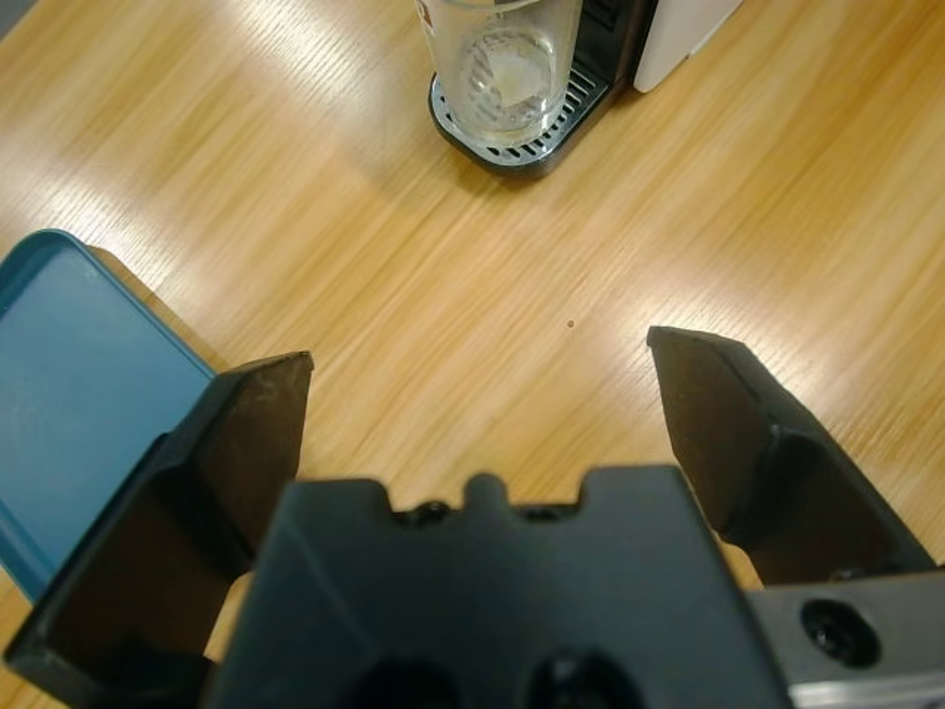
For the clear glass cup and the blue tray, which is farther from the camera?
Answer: the blue tray
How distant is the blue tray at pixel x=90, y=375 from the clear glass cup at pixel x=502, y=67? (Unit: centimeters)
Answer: 29.6 cm
